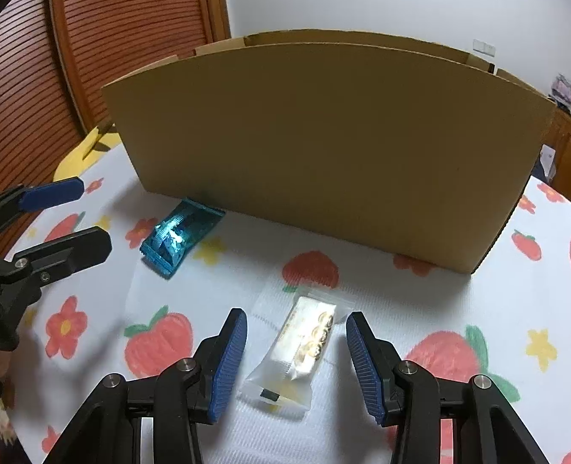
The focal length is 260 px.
So how far away from us is the shiny blue foil snack wrapper at <180, 232> in this picture? (in cm) Roughly is fine. The shiny blue foil snack wrapper at <180, 232> sits about 18cm away.
quick check: point <366, 315> or point <125, 73> closer to cam? Point <366, 315> is nearer.
Can you measure the shiny blue foil snack wrapper at <180, 232> to point <125, 73>? (in cm) Roughly is fine. Estimated: 89cm.
Pick the farther one: point <107, 253> or point <438, 385>. I'd go with point <107, 253>.
How much further away from here is point <349, 41> than point <170, 277>? (in cm) Roughly is fine. Just about 9cm.
What is the Euclidean distance between point <491, 313> and point <438, 385>? (in cm) Roughly is fine. 10cm
Please tell me the depth of point <491, 313> as seen from the camera. (in cm) Roughly is fine. It's 12cm away.
